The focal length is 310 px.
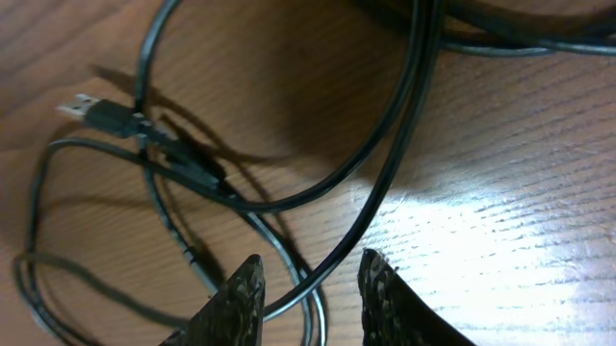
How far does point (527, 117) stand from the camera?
0.100m

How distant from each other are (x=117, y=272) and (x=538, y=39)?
23.5cm

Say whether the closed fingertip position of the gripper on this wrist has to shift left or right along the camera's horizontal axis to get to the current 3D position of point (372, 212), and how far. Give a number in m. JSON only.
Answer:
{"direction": "right", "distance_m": 0.027}

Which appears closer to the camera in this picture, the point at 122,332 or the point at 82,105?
the point at 82,105

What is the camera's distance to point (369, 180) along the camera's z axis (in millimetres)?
123

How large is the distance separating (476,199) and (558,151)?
0.095 feet

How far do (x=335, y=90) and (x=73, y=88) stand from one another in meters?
0.136

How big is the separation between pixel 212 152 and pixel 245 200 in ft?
0.088

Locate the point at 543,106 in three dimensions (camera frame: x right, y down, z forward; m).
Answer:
(0.075, -0.021, 0.098)

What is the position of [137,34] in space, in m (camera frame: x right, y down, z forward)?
(-0.074, -0.060, 0.136)

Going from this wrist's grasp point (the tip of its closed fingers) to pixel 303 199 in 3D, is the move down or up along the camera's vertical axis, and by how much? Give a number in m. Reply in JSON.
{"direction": "up", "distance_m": 0.023}

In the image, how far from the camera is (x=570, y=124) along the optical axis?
0.097m

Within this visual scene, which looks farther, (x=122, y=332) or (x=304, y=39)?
(x=122, y=332)

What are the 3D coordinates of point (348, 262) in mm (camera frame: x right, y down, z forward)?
(19, 41, 138)

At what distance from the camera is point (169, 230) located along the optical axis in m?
0.161

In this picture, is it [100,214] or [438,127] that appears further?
[100,214]

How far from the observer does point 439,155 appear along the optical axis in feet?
0.369

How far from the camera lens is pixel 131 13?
5.27 inches

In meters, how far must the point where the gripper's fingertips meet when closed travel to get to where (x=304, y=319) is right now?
0.074

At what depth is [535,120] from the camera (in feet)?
0.327

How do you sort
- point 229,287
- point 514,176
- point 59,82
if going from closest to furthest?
point 229,287
point 514,176
point 59,82

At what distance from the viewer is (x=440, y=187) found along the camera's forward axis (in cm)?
11.6

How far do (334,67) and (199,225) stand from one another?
102 mm

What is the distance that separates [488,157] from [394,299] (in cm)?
6.8

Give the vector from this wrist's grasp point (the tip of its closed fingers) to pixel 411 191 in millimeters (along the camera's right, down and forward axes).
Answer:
(41, -27, 25)

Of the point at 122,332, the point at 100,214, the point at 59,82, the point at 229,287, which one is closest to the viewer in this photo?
the point at 229,287

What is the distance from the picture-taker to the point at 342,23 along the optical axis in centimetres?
10.9
